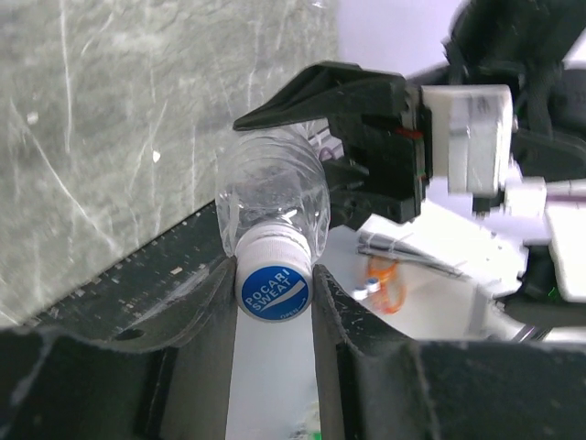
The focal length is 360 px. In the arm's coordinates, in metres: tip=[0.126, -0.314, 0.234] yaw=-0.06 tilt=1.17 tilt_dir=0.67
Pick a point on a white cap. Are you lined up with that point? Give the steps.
White cap: at (273, 254)
Going straight down, the gripper lands at: (22, 211)
Error right in the image ≈ -0.015 m (as if seen from straight overhead; perspective puts the point's pixel right of the landing spot)
Error up in the image ≈ 0.010 m (as if seen from straight overhead; perspective puts the point's pixel below the landing spot)
Image right, in the arm's axes = (cos(yaw), sin(yaw)) = (cos(-0.06), sin(-0.06)) = (0.998, -0.060)
Image up, in the arm's axes = (-sin(yaw), cos(yaw)) = (0.060, 0.998)
Move = error right × image right + error up × image up = -0.015 × (0.998, -0.060) + 0.010 × (0.060, 0.998) = (-0.014, 0.011) m
Target = tip + move = (0.126, -0.314) + (-0.014, 0.011) = (0.112, -0.303) m
Distance to move = √((-0.014)² + 0.011²) = 0.018 m
Lined up (within 0.02 m)? 0.018 < 0.02, so yes
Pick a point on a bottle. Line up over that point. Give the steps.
Bottle: at (271, 187)
Going straight down, the gripper lands at: (22, 211)
Error right in the image ≈ 0.037 m
Error up in the image ≈ 0.026 m
Image right, in the arm's axes = (cos(yaw), sin(yaw)) = (cos(-0.06), sin(-0.06)) = (0.998, -0.060)
Image up, in the arm's axes = (-sin(yaw), cos(yaw)) = (0.060, 0.998)
Move = error right × image right + error up × image up = 0.037 × (0.998, -0.060) + 0.026 × (0.060, 0.998) = (0.038, 0.024) m
Target = tip + move = (0.126, -0.314) + (0.038, 0.024) = (0.164, -0.290) m
Distance to move = √(0.038² + 0.024²) = 0.045 m
Already lined up (within 0.02 m)? 0.045 ≥ 0.02, so no
